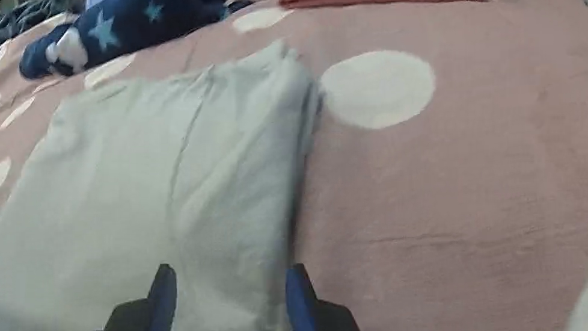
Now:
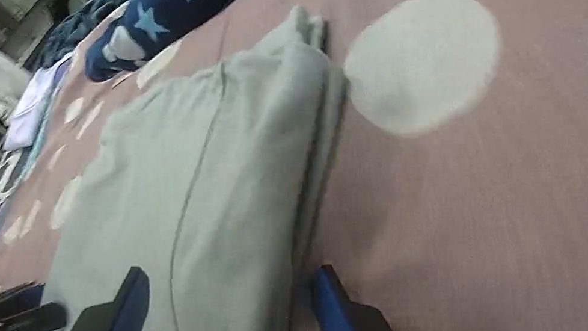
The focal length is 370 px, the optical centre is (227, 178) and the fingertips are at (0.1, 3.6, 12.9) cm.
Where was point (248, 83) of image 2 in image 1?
[236, 86]
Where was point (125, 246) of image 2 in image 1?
[89, 226]
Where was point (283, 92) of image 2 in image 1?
[277, 93]
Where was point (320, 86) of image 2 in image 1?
[305, 94]
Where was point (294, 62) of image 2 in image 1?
[286, 72]
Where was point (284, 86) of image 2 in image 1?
[278, 89]
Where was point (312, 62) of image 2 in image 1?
[302, 75]
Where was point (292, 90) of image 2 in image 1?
[286, 92]
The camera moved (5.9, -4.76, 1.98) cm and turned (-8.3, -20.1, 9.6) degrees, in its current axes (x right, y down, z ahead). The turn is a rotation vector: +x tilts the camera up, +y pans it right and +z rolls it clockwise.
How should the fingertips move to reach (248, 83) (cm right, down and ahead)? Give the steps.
Same point in image 1: (236, 86)
Lens distortion: small
With the camera's turn undone = (236, 86) rotated by (8.3, 20.1, -9.6) degrees = (353, 6)
Parallax in x = 353 − 248 = 105 px
Pixels from centre = 353 − 227 = 126 px
Depth = (focal length × move right − pixels from centre × move ahead) ÷ parallax = (370 × 5.9 − 126 × 1.98) ÷ 105 = (2183 − 249.48) ÷ 105 = 1933.52 ÷ 105 = 18.4 cm
Right of the camera = (x − centre x) × depth ÷ focal length = (248 − 227) × 18.4 ÷ 370 = 1.0 cm
Down from the camera = (y − centre y) × depth ÷ focal length = (83 − 178) × 18.4 ÷ 370 = -4.7 cm
Offset = (right, down, depth) − fingertips = (1.0, -4.7, 18.4) − (0.1, 3.6, 12.9) = (0.9, -8.3, 5.5) cm
Would the fingertips close on that exact spot? no
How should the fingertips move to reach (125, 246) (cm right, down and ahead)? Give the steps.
Same point in image 1: (89, 226)
Lens distortion: small
With the camera's turn undone = (89, 226) rotated by (8.3, 20.1, -9.6) degrees = (230, 181)
Parallax in x = 230 − 125 = 105 px
Pixels from centre = 230 − 227 = 3 px
Depth = (focal length × move right − pixels from centre × move ahead) ÷ parallax = (370 × 5.9 − 3 × 1.98) ÷ 105 = (2183 − 5.94) ÷ 105 = 2177.06 ÷ 105 = 20.7 cm
Right of the camera ≈ -5.9 cm
Down from the camera ≈ 4.0 cm
Offset = (right, down, depth) − fingertips = (-5.9, 4.0, 20.7) − (0.1, 3.6, 12.9) = (-6.0, 0.4, 7.8) cm
Would the fingertips close on that exact spot? no
